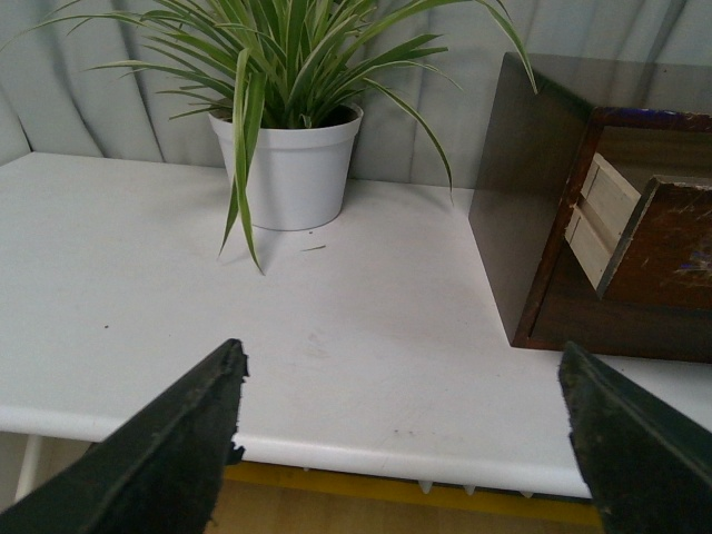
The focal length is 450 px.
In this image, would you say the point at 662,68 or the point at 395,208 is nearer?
the point at 662,68

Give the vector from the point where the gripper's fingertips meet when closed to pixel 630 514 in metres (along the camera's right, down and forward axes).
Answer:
(0.038, 0.024, -0.025)

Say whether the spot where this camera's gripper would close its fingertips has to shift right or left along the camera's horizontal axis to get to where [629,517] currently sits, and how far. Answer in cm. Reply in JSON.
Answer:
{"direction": "right", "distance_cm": 3.8}

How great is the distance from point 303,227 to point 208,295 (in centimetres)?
16.6

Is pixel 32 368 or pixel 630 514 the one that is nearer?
pixel 630 514

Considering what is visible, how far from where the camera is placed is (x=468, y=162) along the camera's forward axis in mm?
674

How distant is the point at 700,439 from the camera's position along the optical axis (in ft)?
0.225

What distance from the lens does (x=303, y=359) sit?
378 millimetres

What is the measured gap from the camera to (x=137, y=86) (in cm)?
66.3

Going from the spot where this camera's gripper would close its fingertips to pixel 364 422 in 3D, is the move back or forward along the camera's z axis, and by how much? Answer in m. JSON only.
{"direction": "forward", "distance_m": 0.224}

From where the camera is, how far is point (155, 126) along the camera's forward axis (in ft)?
2.302

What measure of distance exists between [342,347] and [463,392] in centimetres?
10.9

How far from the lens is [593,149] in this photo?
0.297m

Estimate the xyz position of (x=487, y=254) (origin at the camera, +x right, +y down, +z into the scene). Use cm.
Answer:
(15.1, -2.2, 50.5)

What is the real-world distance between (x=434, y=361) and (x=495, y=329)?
7.9 centimetres

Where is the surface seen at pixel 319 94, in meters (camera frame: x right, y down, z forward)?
(-0.042, -0.211, 0.520)

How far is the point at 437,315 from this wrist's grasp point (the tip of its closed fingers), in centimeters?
34.4

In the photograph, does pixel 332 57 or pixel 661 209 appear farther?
pixel 332 57

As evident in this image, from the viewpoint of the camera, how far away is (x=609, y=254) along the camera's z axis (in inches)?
10.49

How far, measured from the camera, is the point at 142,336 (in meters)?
0.395

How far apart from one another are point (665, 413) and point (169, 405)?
0.274ft

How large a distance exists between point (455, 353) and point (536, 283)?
0.302ft

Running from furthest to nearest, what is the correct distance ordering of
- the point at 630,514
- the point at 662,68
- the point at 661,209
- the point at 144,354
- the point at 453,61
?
the point at 453,61 > the point at 662,68 > the point at 144,354 > the point at 661,209 > the point at 630,514

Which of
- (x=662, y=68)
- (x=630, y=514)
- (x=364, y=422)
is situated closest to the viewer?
(x=630, y=514)

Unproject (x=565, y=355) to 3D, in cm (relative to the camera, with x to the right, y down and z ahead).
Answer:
(4.6, 1.8, 9.6)

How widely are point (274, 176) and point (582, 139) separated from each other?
325mm

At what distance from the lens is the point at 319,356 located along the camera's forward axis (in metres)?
0.383
